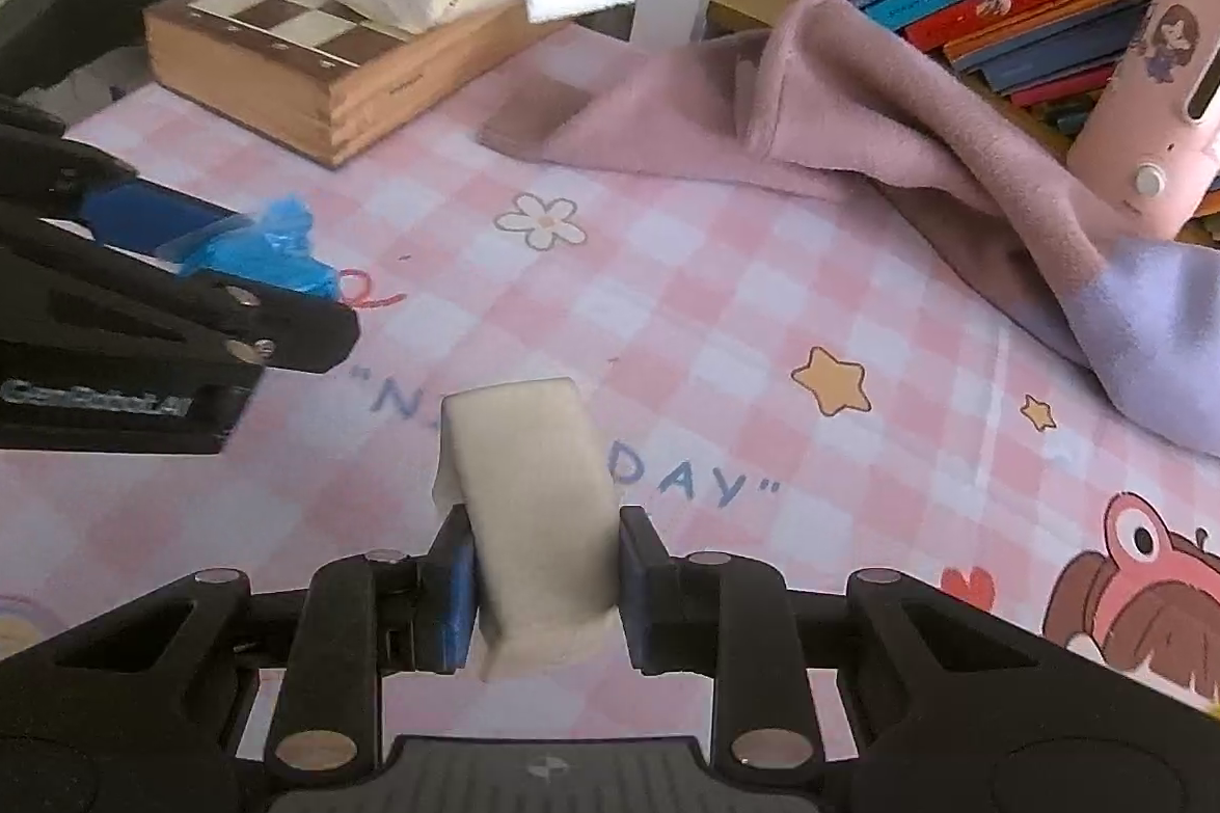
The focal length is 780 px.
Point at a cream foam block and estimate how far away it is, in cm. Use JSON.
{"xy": [534, 502], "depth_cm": 13.2}
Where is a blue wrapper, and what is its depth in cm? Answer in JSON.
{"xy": [274, 247], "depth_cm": 18.5}
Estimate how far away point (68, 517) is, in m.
0.219
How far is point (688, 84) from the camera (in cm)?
35.9
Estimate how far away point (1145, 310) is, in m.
0.278
